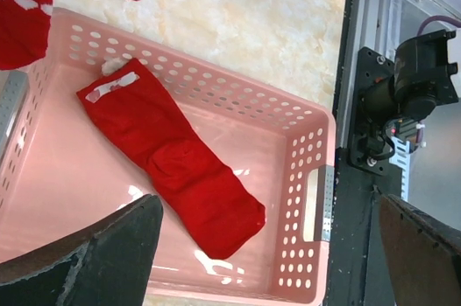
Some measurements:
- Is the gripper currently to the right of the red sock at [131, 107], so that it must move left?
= yes
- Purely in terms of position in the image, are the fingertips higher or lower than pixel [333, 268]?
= higher
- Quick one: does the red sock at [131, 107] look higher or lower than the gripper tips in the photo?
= higher
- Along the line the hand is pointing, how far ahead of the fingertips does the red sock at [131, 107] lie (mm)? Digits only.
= 195
